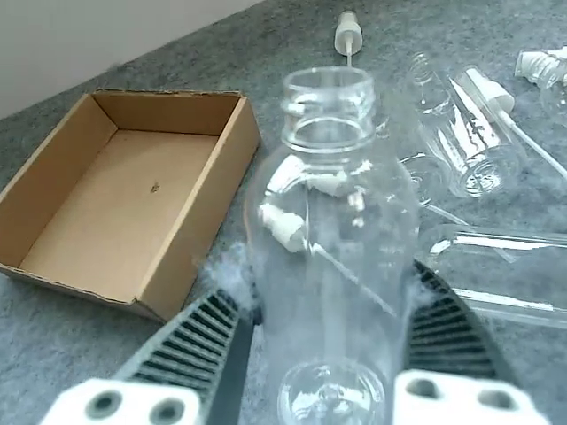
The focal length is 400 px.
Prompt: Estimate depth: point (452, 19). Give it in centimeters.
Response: 32.9 centimeters

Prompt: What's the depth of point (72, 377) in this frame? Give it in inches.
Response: 9.1 inches

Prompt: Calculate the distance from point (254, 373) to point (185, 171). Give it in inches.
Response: 6.3 inches

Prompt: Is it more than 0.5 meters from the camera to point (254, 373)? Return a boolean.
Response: false

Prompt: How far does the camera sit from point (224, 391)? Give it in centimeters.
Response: 9.1 centimeters

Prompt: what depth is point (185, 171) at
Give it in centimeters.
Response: 30.3 centimeters

